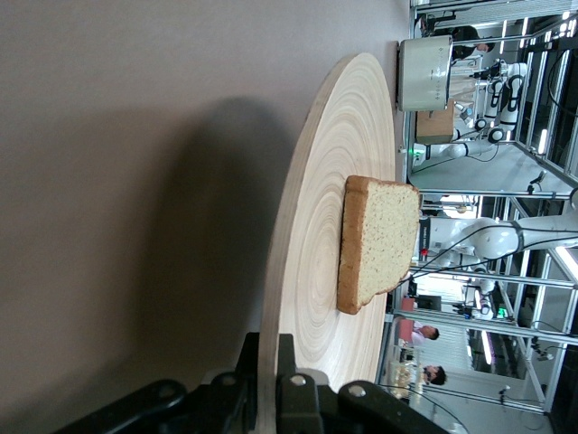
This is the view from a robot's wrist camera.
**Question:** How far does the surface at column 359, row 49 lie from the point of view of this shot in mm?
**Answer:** 625 mm.

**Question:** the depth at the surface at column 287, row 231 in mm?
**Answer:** 125 mm.

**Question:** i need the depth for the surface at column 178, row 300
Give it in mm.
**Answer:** 186 mm.

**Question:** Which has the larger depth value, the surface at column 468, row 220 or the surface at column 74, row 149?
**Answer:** The surface at column 468, row 220.

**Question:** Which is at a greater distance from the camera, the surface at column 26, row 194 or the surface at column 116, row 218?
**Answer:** The surface at column 116, row 218.

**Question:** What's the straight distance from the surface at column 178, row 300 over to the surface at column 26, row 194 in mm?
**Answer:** 94 mm.

